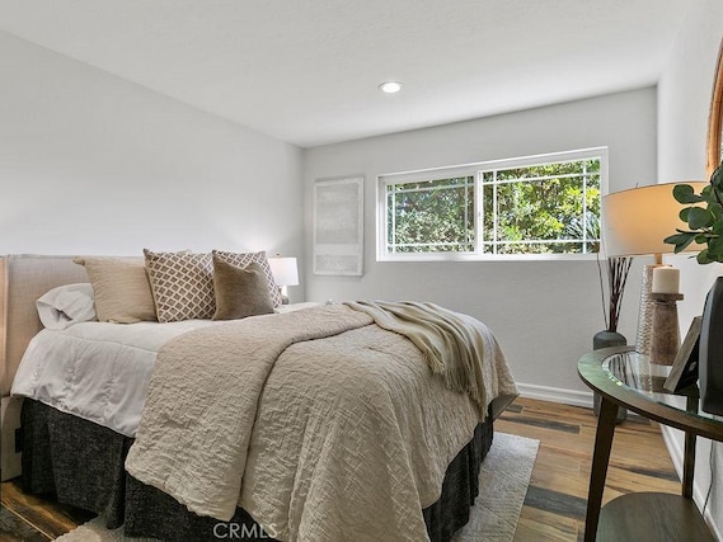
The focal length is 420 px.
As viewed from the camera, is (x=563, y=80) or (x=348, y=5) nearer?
(x=348, y=5)

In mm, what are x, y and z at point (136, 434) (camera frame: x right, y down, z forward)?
(-845, 616, 1571)

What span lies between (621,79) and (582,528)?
2.79 m

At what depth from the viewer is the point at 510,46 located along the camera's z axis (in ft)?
7.88

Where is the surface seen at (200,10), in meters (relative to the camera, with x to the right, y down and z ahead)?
(-0.80, -1.30, 2.08)

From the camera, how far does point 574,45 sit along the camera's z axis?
240cm

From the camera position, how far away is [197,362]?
1.49 m

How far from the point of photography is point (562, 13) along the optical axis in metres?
2.10

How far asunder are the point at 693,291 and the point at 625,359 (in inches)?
31.6

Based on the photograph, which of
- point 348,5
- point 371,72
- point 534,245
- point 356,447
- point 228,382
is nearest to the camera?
point 356,447

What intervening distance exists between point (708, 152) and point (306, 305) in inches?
85.2

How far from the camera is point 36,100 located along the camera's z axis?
2416 mm

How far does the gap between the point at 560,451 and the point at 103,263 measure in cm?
280

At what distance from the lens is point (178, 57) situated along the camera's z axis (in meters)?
2.54

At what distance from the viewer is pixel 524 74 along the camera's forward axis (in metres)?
2.75

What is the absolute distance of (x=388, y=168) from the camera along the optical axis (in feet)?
13.3

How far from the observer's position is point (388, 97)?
3.14 m

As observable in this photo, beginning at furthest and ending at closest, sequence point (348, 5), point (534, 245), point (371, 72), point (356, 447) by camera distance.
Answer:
point (534, 245)
point (371, 72)
point (348, 5)
point (356, 447)

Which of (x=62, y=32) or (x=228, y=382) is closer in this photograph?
(x=228, y=382)

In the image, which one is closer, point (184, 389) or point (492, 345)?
point (184, 389)

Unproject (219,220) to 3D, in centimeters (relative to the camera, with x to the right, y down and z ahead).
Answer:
(-122, -44, 357)

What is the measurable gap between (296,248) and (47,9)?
2741 millimetres

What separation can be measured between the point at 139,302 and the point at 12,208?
90 centimetres
